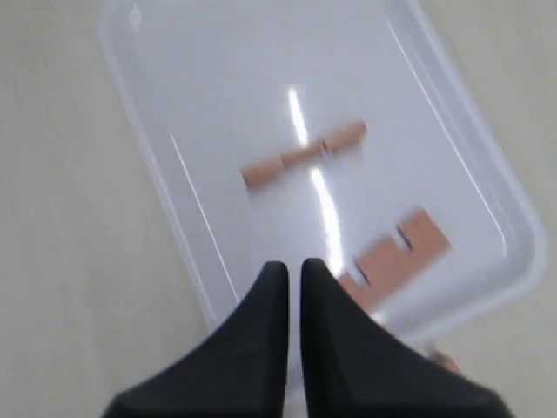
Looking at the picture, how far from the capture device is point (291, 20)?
28.1cm

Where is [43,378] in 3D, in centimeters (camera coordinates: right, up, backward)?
(-13.1, -10.5, -24.3)

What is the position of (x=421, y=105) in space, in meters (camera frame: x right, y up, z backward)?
(0.089, 0.053, -0.267)

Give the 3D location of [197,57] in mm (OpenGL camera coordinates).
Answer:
(-52, 86, -278)

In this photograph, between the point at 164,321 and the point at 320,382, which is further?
the point at 164,321

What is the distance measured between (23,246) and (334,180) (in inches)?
7.53

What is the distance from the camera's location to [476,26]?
27.7 cm

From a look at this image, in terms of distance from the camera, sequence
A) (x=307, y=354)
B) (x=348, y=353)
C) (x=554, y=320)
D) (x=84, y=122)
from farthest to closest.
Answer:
(x=84, y=122), (x=554, y=320), (x=307, y=354), (x=348, y=353)

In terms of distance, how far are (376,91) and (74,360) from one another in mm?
239

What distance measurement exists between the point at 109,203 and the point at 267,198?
97mm

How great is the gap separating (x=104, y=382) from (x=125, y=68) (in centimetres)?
19.0

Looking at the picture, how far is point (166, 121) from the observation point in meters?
0.271

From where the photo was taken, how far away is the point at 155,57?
0.915 feet

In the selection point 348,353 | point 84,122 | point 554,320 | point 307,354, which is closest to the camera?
point 348,353

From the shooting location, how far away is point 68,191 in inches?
10.45

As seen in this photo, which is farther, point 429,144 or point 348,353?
point 429,144

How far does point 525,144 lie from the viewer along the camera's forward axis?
261mm

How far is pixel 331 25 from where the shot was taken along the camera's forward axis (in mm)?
279

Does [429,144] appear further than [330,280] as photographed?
Yes

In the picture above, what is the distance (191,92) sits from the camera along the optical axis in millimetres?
274

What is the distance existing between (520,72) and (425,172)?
0.293 ft

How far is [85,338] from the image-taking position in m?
0.248

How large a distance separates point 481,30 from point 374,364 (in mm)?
273
